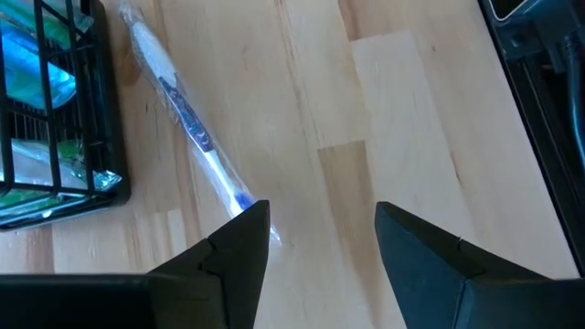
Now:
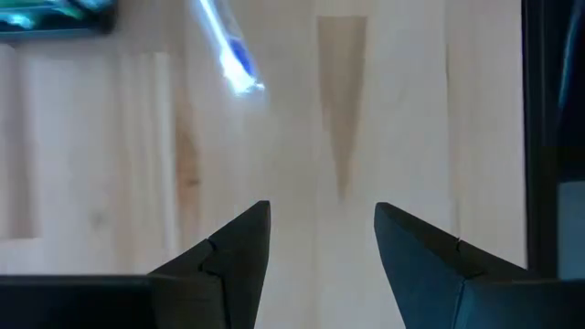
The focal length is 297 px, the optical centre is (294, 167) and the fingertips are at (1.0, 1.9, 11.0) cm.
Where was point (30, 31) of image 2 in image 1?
[57, 219]
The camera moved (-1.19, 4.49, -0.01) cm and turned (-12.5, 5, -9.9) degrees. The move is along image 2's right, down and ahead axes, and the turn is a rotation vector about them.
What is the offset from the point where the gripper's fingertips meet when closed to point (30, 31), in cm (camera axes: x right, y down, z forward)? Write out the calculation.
Same point in image 1: (57, 219)
Lens distortion: small
With the camera's turn undone = (57, 219) rotated by (12.5, -5, 9.9) degrees = (11, 108)
Shift in y = 108 - 31 = 77 px
Pixels from centre = 108 - 167 = -59 px
Depth = (focal length * move down - pixels from centre * move ahead) / shift = (297 * 4.49 - (-59) * (-0.01)) / 77 = (1333.53 - 0.59) / 77 = 1332.94 / 77 = 17.3 cm
Right of the camera: about -15.6 cm
Down from the camera: about -8.0 cm
Offset = (right, down, depth) - fingertips = (-15.6, -8.0, 17.3) - (1.0, 1.9, 11.0) = (-16.6, -9.9, 6.3) cm
Would closing now pinch that exact spot? no
